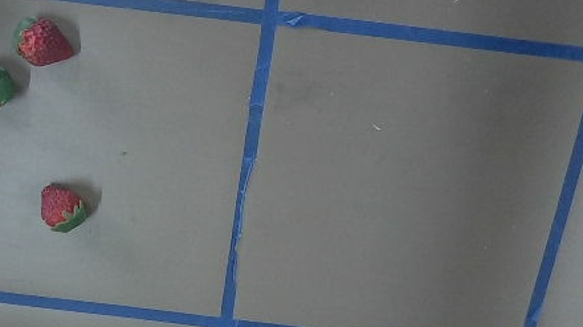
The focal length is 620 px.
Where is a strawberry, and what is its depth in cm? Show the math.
Pixel: (41, 43)
Edges: (15, 42), (69, 42)
Span in the image = 69 − 15 = 54 px
Real span ≈ 3.6 cm
Depth = focal length × real span / span in the image = 620 × 3.6 / 54 = 41.3 cm
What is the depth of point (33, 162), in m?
0.459
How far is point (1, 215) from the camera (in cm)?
47.0
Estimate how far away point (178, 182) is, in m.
0.459
